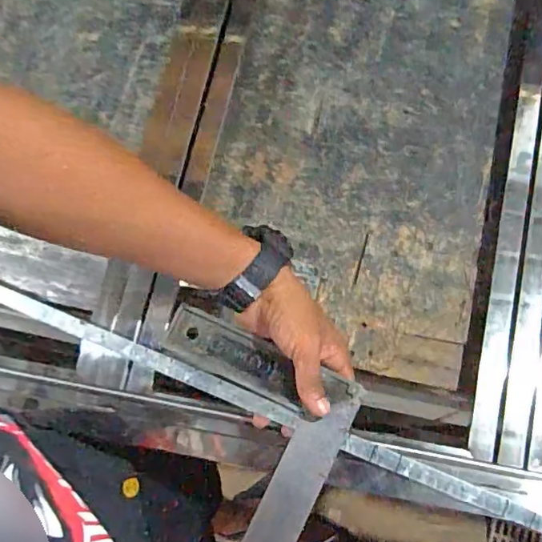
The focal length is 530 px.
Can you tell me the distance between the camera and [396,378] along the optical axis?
1.705 ft

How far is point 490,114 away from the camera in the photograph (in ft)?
1.980

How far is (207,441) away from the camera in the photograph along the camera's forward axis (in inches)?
18.93

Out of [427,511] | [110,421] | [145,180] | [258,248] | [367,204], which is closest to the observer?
[145,180]

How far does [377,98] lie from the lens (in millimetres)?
635

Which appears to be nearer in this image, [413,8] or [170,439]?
[170,439]

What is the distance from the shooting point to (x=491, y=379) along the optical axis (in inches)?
19.36

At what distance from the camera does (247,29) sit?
687 mm

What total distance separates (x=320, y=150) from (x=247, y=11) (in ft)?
0.650

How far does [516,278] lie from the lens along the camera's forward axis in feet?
1.691

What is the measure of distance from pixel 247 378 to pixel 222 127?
0.312 metres

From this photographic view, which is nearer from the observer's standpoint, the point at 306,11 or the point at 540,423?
the point at 540,423

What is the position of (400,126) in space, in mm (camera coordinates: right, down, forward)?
(151, -162, 615)

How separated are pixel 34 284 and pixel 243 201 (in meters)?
0.228

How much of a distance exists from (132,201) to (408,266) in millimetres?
292

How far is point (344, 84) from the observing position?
65.0 cm

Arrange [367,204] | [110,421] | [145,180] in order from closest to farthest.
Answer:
[145,180] → [110,421] → [367,204]

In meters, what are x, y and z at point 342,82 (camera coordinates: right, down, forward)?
(0.089, -0.215, 0.650)

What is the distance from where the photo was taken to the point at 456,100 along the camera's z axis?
0.617 m

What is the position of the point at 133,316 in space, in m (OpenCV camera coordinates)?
(-0.134, 0.050, 0.568)

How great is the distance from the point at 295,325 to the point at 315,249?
0.163 metres

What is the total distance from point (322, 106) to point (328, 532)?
942 mm
